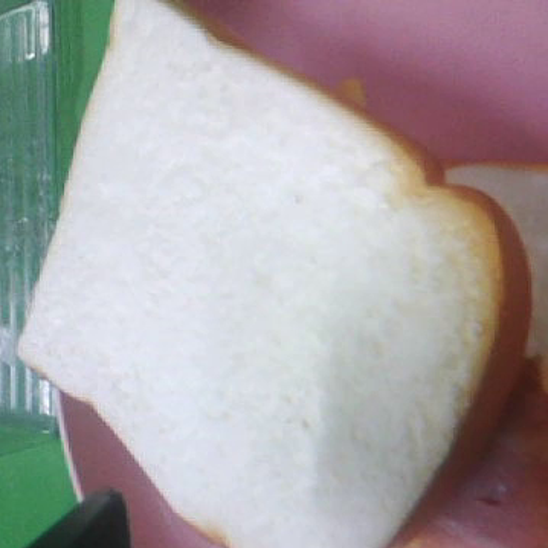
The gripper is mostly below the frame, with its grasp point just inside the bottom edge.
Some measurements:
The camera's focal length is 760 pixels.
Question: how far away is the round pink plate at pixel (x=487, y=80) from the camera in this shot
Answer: roughly 0.182 m

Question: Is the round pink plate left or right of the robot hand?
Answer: right

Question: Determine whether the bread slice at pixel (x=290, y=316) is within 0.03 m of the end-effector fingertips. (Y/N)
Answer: N

